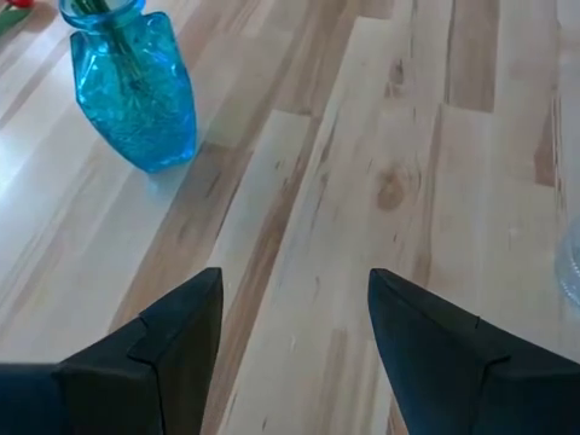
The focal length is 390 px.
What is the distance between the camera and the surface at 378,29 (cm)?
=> About 38.7 centimetres from the camera.
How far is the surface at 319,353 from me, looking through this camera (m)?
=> The depth is 0.237 metres.
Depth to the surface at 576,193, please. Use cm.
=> Estimated at 29.2 centimetres.
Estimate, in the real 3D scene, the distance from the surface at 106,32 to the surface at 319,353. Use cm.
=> Just about 21.9 centimetres.
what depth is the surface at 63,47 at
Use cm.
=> Looks like 38.1 centimetres.
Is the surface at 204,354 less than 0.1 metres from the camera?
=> yes
